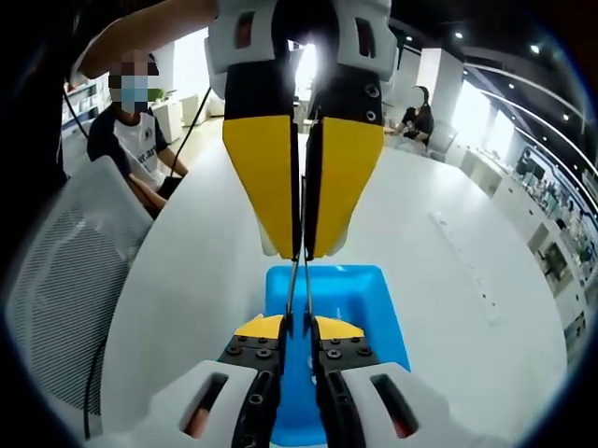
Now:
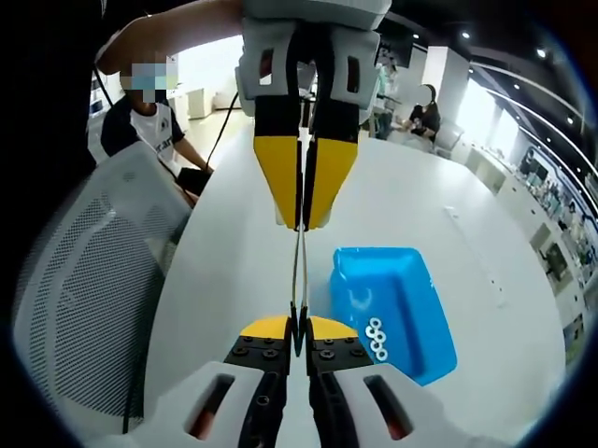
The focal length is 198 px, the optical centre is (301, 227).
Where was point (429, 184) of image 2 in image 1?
[414, 187]
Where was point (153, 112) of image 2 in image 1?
[137, 122]
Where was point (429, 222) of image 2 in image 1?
[410, 230]
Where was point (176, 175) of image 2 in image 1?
[158, 184]
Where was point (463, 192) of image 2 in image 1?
[455, 195]
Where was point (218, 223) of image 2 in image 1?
[175, 235]
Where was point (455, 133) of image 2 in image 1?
[449, 135]
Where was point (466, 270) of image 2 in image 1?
[452, 284]
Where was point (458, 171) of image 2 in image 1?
[451, 174]
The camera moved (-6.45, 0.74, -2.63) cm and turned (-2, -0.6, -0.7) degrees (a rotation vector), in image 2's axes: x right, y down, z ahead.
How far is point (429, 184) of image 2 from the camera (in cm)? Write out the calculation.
Same point in image 1: (414, 187)
Lens distortion: too large to triangulate
Depth by eye ≈ 50.2 cm
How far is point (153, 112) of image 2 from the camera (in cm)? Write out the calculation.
Same point in image 1: (137, 122)
Lens distortion: too large to triangulate
Depth by eye ≈ 47.9 cm
